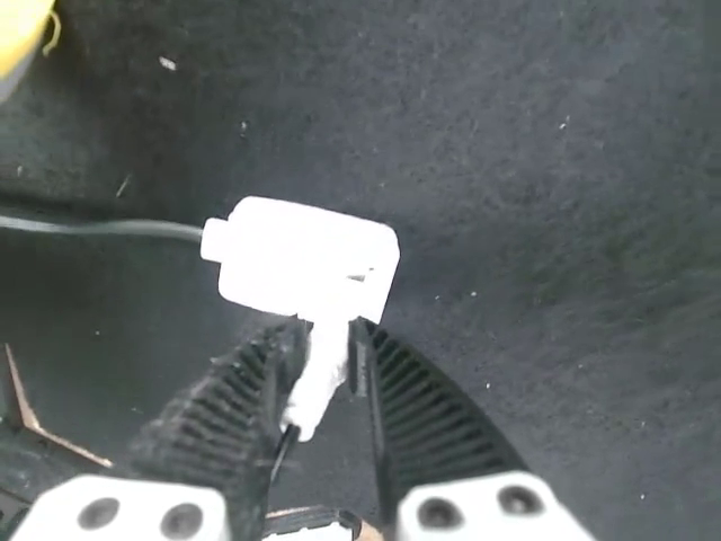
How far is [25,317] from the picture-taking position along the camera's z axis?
17.8 cm

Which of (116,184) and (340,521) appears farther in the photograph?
(340,521)

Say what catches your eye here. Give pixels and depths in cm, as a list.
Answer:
- white plug [305,263]: 14.1 cm

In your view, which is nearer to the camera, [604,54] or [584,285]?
[604,54]

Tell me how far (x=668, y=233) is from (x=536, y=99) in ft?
0.19

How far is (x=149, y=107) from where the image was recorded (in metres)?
0.14

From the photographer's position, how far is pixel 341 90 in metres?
0.13

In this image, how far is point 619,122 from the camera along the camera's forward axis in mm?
134

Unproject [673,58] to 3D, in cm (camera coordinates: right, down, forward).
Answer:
(7.8, -5.0, 12.5)

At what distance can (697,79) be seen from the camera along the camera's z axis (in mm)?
127

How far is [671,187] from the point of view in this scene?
0.14 metres

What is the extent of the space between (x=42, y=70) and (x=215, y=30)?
0.05m

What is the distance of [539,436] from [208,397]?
5.60 inches

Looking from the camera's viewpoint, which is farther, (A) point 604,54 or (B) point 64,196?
(B) point 64,196

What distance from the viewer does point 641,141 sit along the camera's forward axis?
5.35 inches

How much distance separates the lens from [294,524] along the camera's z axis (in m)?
0.23

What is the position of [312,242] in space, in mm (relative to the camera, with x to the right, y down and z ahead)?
(-12, -6, 141)

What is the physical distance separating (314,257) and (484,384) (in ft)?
0.28
